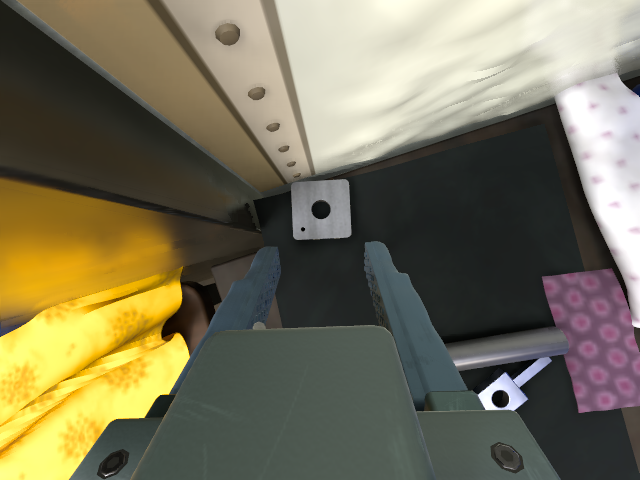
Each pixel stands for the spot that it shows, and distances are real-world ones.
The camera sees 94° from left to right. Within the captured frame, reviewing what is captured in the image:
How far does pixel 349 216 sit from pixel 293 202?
0.037 meters

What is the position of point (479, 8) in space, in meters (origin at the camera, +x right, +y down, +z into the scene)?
(0.042, -0.062, 0.079)

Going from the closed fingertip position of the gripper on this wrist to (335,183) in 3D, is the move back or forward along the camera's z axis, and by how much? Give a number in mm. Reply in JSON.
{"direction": "forward", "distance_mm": 20}

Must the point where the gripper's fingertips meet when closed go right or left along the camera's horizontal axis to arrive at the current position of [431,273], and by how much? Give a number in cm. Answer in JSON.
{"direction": "right", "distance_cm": 7.0}

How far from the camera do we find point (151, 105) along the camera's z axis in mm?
77

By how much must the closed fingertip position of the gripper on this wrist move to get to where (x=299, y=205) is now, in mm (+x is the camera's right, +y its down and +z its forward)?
(-14, -32, 21)

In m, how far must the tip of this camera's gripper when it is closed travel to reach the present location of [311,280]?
0.031

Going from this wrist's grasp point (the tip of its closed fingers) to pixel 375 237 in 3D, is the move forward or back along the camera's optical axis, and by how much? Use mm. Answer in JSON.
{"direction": "forward", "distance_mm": 24}

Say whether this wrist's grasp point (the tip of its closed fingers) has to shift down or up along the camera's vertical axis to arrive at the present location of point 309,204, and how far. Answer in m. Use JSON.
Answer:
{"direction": "up", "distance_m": 0.033}

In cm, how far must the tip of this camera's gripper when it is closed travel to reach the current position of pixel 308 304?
4.1

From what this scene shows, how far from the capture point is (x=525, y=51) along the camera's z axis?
0.110 meters

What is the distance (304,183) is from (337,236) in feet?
0.131

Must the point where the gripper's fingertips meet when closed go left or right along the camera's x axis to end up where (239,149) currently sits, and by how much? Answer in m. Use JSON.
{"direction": "left", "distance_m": 0.034}

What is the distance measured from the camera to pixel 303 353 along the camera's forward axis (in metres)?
0.044

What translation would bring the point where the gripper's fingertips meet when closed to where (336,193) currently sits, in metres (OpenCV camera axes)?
(0.009, -0.039, 0.020)

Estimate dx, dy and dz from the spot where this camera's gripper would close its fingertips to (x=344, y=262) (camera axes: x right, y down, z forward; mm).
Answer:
(15, 5, 24)

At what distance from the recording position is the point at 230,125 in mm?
99

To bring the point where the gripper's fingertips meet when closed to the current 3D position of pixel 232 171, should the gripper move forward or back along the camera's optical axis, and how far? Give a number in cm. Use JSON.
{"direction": "back", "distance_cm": 2.5}

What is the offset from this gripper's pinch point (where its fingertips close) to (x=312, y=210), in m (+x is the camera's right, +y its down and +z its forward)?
(-0.006, -0.029, 0.026)

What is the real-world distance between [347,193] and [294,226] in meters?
0.040
